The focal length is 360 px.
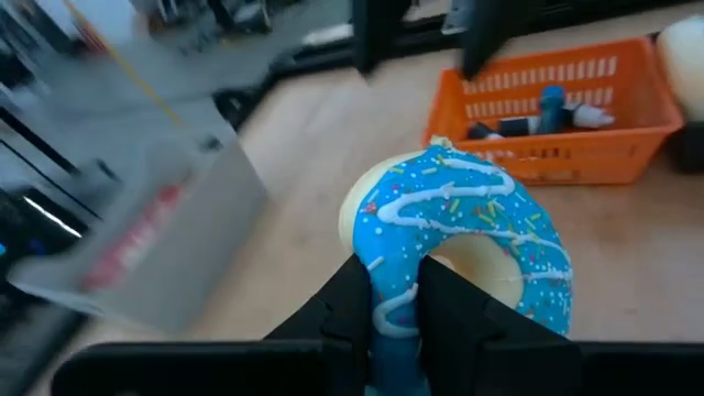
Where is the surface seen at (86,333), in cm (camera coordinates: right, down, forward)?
(-26.0, 12.8, 34.1)

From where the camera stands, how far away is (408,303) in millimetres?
89

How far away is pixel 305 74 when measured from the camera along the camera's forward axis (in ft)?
1.886

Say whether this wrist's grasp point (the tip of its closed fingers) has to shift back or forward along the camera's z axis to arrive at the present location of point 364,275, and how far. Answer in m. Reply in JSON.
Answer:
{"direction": "back", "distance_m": 0.021}

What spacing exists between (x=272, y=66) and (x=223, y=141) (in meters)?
0.284

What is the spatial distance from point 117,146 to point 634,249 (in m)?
3.654

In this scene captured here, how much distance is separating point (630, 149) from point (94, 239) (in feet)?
1.475

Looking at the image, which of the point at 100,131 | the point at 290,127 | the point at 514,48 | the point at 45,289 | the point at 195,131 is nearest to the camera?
the point at 45,289

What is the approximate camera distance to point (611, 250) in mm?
222

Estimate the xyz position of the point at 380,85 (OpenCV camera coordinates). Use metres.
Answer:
(0.033, -0.153, 0.468)

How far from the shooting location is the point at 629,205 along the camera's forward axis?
238mm

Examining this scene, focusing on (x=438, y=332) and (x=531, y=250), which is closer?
(x=438, y=332)

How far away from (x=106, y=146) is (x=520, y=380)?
3.869m

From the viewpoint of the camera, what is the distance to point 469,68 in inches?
4.65

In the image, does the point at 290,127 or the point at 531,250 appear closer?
the point at 531,250

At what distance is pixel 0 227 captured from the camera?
1.732 metres

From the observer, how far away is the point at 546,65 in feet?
0.971

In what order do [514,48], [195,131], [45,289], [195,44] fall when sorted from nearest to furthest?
[45,289] → [195,131] → [514,48] → [195,44]

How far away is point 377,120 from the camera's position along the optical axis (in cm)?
41.5

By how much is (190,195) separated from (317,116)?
0.734 ft

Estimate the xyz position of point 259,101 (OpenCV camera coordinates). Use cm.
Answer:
(-15.0, -15.6, 55.7)

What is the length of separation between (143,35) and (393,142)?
250.86 inches

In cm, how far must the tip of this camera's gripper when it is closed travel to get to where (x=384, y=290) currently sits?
2.2

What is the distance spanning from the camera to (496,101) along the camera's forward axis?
0.327 m

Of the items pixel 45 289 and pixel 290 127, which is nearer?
pixel 45 289

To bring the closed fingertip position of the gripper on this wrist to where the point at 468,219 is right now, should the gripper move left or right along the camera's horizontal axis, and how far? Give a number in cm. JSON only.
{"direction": "right", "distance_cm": 2.2}

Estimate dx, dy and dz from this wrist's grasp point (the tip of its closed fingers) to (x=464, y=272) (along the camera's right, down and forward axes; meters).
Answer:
(0.024, 0.003, 0.002)
